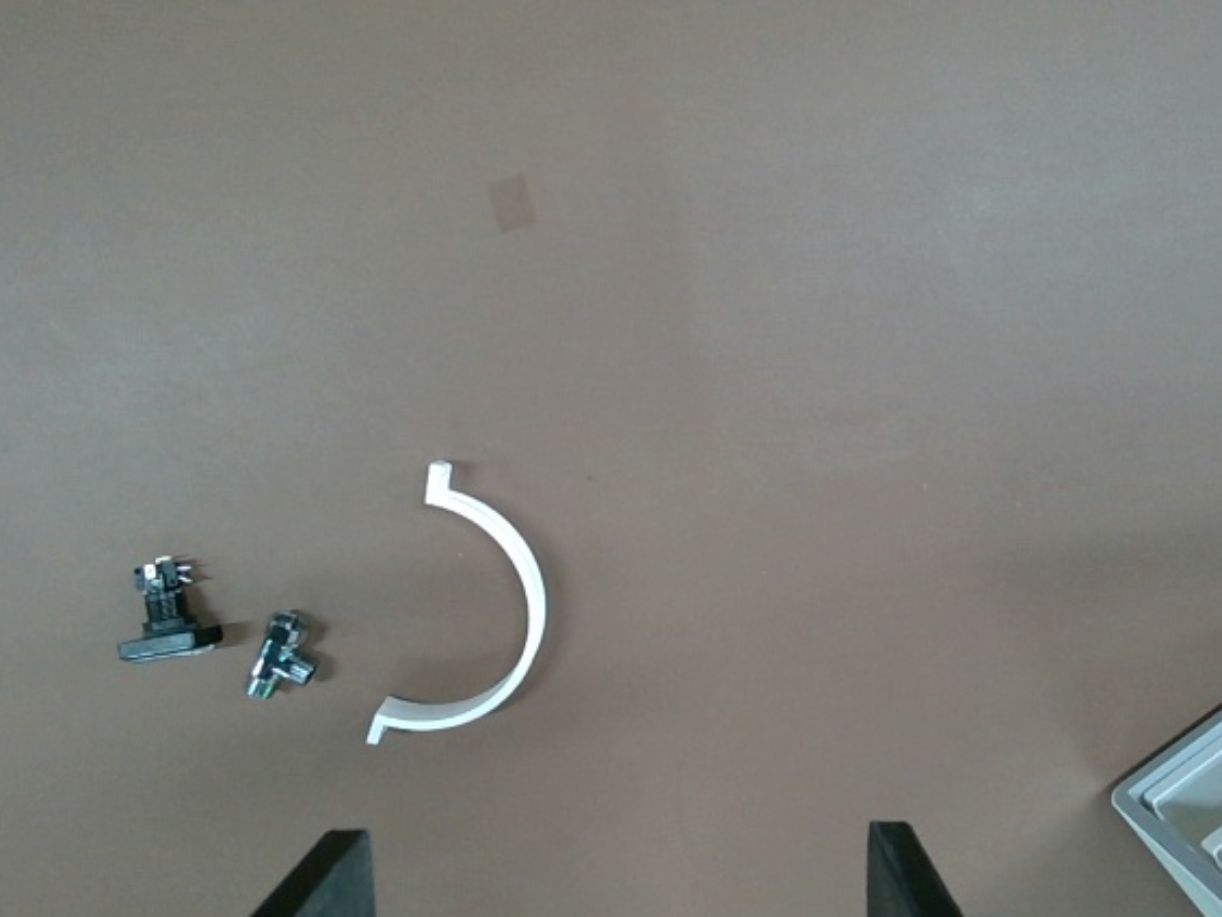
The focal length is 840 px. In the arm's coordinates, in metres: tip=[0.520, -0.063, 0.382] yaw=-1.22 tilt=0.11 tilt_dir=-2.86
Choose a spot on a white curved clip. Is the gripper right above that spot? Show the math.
White curved clip: at (407, 714)
Where the gripper would land: (665, 508)
Error right in the image ≈ -0.176 m
Error up in the image ≈ -0.134 m
Image right, in the arm's axes = (cos(yaw), sin(yaw)) = (cos(-1.22), sin(-1.22)) = (0.344, -0.939)
Image up, in the arm's axes = (-sin(yaw), cos(yaw)) = (0.939, 0.344)
Move = error right * image right + error up * image up = -0.176 * (0.344, -0.939) + (-0.134) * (0.939, 0.344) = (-0.186, 0.119) m
Target = tip + move = (0.520, -0.063) + (-0.186, 0.119) = (0.334, 0.056) m
Distance to move = sqrt((-0.186)^2 + 0.119^2) = 0.221 m
Lined up (within 0.02 m)? 0.221 >= 0.02, so no
